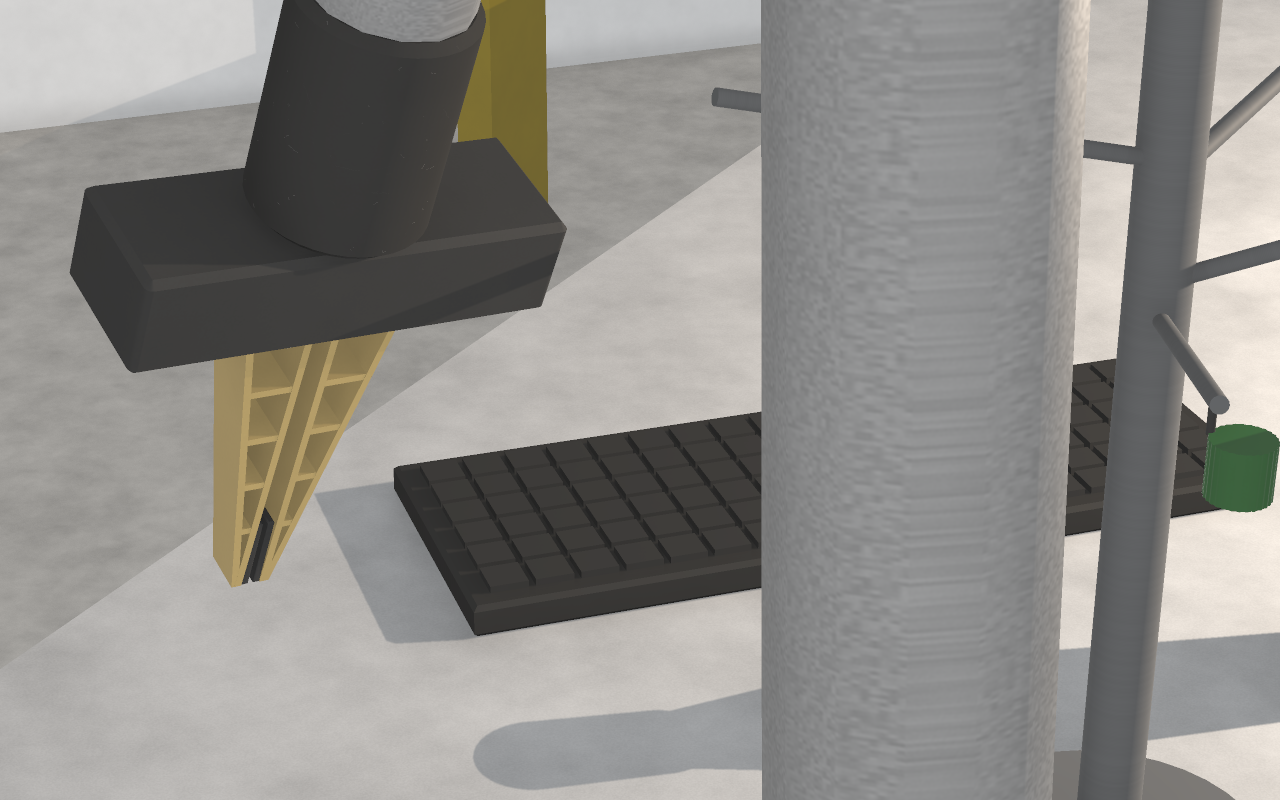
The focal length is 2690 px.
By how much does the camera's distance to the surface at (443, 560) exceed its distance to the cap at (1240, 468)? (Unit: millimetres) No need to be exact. 365
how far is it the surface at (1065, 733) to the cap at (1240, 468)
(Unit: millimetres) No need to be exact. 291
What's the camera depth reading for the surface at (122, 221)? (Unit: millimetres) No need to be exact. 767
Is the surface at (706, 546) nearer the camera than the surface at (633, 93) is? Yes
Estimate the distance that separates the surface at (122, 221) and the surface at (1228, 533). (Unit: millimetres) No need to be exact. 560
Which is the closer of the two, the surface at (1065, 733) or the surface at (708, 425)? surface at (1065, 733)
